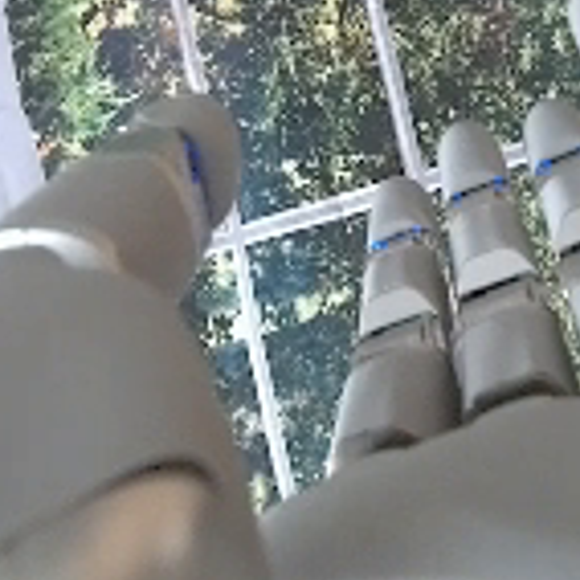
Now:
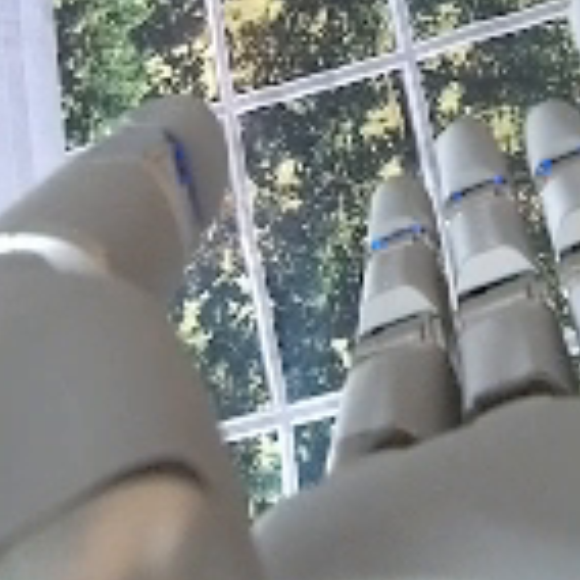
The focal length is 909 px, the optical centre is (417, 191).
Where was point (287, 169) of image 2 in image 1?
out of view
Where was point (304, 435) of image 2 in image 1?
[257, 253]
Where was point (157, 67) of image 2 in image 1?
out of view
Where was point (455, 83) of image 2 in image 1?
out of view
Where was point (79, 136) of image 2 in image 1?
out of view
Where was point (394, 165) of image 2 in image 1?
out of view
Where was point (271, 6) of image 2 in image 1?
out of view
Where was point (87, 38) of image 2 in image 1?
out of view
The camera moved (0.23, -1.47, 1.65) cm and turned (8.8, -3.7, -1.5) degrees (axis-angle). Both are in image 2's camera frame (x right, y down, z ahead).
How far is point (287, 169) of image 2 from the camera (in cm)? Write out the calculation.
Match in image 1: out of view, so can't triangulate
Depth ≈ 61.2 cm
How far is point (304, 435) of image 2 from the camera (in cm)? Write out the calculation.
Match in image 1: (257, 253)
Lens distortion: small, but non-square pixels can throw off triangulation
Depth ≈ 56.9 cm
